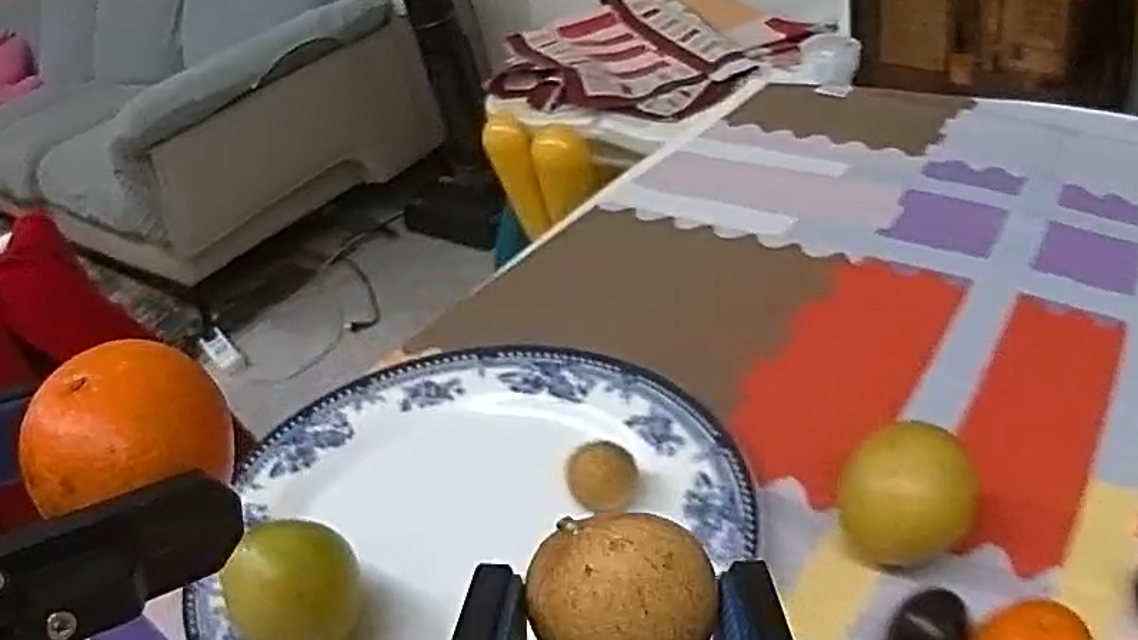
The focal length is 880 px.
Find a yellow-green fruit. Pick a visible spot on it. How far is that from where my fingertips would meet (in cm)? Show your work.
Where the fingertips would meet: pixel (627, 596), depth ≈ 12.9 cm
Yellow-green fruit: pixel (910, 487), depth ≈ 27.1 cm
Ahead = object depth - fingertip depth = 27.1 - 12.9 = 14.2 cm
Right of the fingertips ≈ 9.2 cm
Down from the fingertips ≈ 0.7 cm
Total distance = sqrt(ahead^2 + right^2 + down^2) = sqrt(14.2^2 + 9.2^2 + 0.7^2) = 16.9 cm
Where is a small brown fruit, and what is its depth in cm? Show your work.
Location: (617, 590)
Opposite edges: (527, 602), (716, 602)
Span in pixels = 716 - 527 = 189 px
Actual span ≈ 2.5 cm
Distance from the camera = focal length * actual span / span in pixels = 880 * 2.5 / 189 = 11.6 cm
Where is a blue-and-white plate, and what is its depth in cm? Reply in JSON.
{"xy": [434, 462], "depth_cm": 35.8}
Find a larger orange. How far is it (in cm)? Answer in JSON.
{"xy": [124, 416], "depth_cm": 13.0}
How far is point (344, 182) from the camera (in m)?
2.051
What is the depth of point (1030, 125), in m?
0.589
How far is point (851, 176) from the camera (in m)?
0.545
